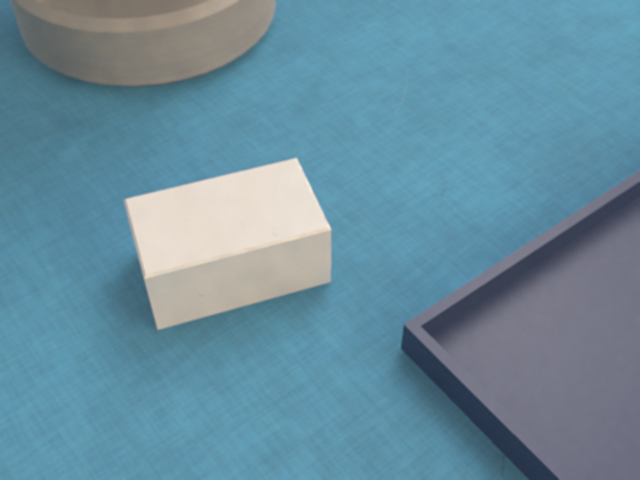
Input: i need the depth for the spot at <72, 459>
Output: About 24 centimetres.
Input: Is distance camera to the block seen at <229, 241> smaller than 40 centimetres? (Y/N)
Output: Y.
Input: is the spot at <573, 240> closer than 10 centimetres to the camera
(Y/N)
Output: N.
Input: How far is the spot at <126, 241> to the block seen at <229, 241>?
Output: About 6 centimetres.
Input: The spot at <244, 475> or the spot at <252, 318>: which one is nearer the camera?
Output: The spot at <244, 475>.
